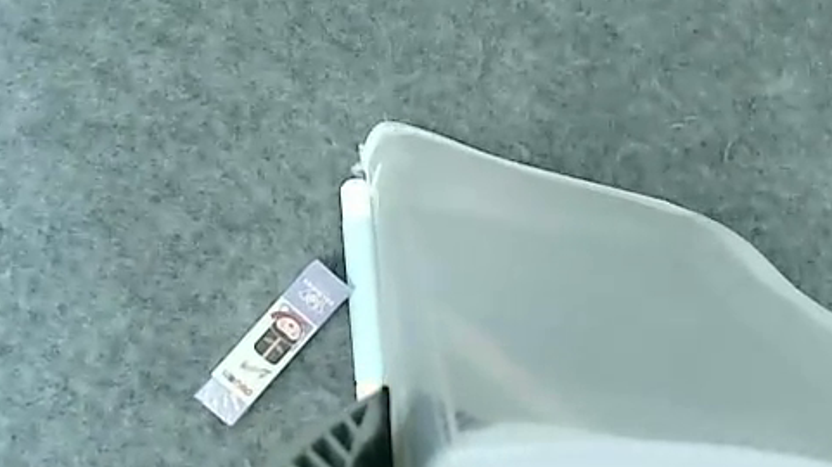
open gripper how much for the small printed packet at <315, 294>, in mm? 16
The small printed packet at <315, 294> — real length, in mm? 60
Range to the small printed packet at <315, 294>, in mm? 263
